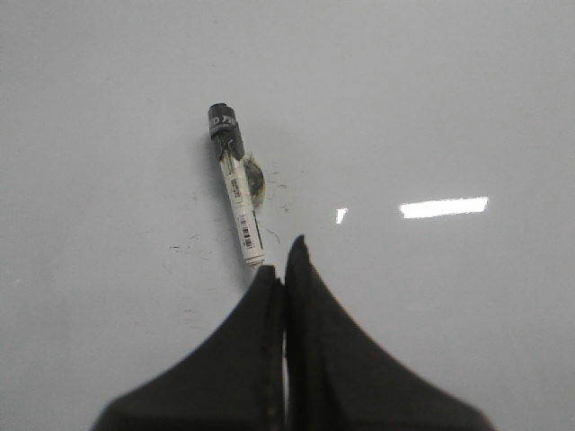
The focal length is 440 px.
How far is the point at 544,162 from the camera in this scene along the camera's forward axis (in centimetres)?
32.9

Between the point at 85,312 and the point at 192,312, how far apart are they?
79mm

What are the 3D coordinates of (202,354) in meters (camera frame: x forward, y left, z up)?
(0.077, 0.015, -0.027)

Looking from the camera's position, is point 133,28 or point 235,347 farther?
point 133,28

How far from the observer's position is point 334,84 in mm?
340

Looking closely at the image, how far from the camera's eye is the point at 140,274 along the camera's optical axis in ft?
1.078

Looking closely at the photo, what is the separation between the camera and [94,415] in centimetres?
32.0

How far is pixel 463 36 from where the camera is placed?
0.341 meters

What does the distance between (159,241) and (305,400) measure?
27.0 cm

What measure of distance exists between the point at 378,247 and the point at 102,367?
0.220 m

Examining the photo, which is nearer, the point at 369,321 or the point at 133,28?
the point at 369,321

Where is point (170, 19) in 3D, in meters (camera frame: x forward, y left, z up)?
(0.348, 0.093, 0.138)

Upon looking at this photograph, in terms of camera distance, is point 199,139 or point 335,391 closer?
point 335,391

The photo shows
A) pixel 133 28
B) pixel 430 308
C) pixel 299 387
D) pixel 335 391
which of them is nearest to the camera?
pixel 335 391

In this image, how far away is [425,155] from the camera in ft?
1.090

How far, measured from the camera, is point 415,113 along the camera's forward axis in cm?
33.6

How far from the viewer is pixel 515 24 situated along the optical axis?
341mm

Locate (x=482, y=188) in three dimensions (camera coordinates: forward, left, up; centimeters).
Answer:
(32.9, -14.4, 0.6)

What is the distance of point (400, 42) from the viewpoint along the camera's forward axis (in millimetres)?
342

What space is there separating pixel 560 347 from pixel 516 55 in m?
0.216

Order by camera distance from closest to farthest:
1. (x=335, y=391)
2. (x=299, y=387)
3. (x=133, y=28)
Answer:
(x=335, y=391) < (x=299, y=387) < (x=133, y=28)

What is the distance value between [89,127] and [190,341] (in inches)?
7.06

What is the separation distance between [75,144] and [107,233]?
73mm
